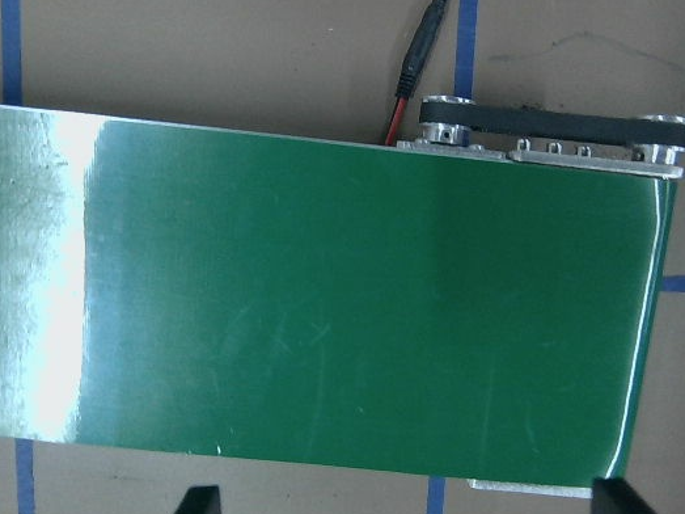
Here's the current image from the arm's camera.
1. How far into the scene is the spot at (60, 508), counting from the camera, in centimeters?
About 36.5 cm from the camera.
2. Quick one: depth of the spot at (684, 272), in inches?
13.6 in.
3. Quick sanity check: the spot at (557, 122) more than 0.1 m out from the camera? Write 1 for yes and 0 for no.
1
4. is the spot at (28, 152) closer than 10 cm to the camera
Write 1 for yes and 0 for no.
0
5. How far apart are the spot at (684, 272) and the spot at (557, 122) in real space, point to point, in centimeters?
Roughly 14.2 cm in a straight line.
